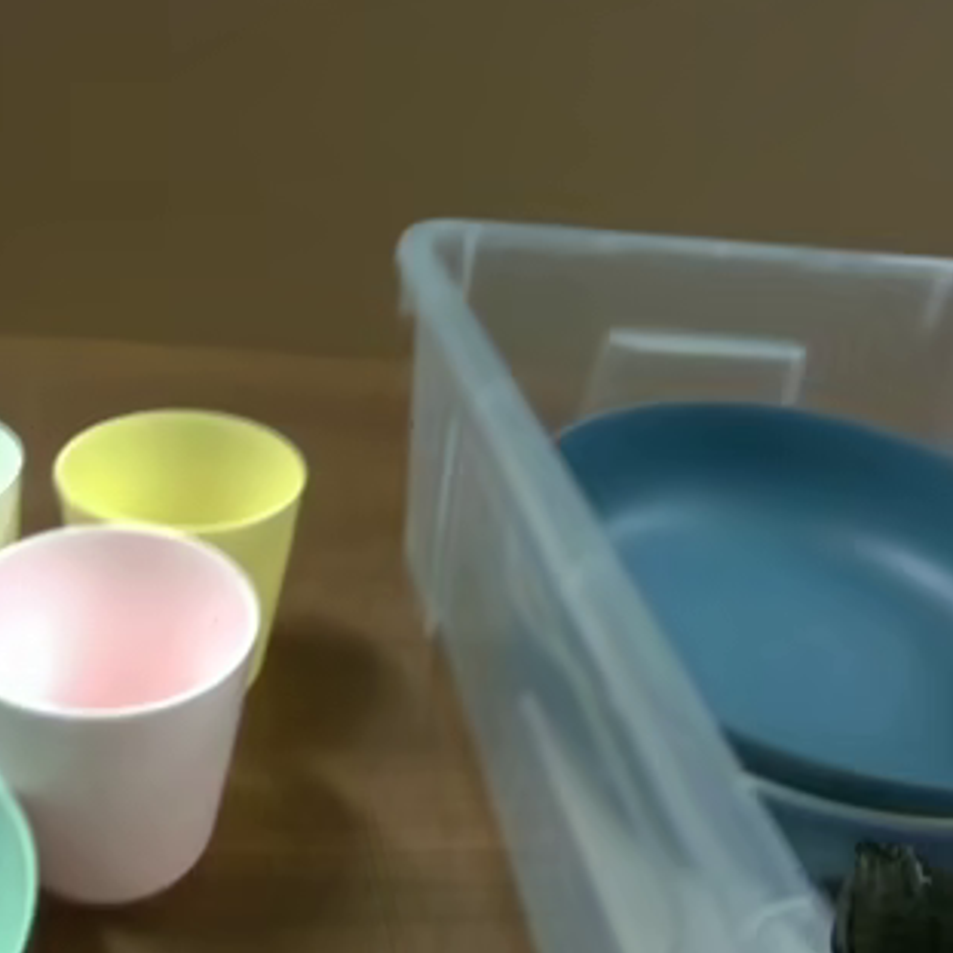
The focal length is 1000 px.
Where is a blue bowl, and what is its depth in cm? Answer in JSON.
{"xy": [926, 648], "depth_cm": 35.8}
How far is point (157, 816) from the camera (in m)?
0.250
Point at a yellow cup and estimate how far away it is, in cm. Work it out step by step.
Pixel: (197, 473)
Edges: (107, 420), (284, 571)
Span in pixels = sqrt((284 - 107)^2 + (571 - 420)^2) = 233 px
True span: about 8.0 cm
Depth = focal length * true span / span in pixels = 1000 * 8.0 / 233 = 34.3 cm
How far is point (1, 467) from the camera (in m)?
0.314
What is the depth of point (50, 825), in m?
0.246
